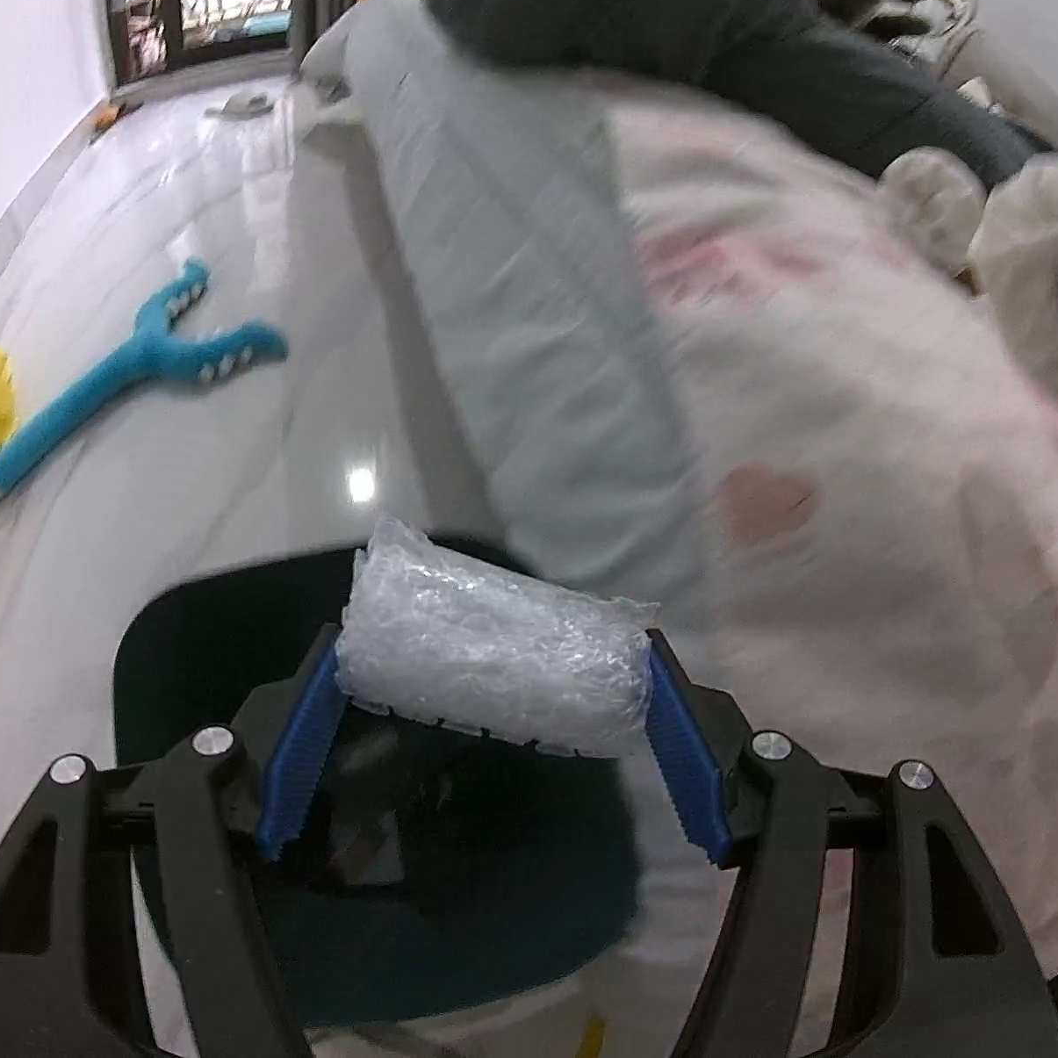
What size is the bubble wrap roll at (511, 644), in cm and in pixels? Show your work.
Actual size ≈ 6.0 cm
Edge pixels: (347, 605), (647, 678)
Size in pixels = √((647 - 347)² + (678 - 605)²) = 309 px
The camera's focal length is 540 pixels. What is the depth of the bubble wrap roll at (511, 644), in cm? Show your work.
Depth = focal length × actual size / size in pixels = 540 × 6.0 / 309 = 10.5 cm
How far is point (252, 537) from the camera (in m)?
0.53
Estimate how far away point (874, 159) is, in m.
0.25
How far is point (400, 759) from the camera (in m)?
0.42
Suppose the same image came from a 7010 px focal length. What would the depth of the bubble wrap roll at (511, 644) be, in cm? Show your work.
Depth = focal length × actual size / size in pixels = 7010 × 6.0 / 309 = 136.1 cm
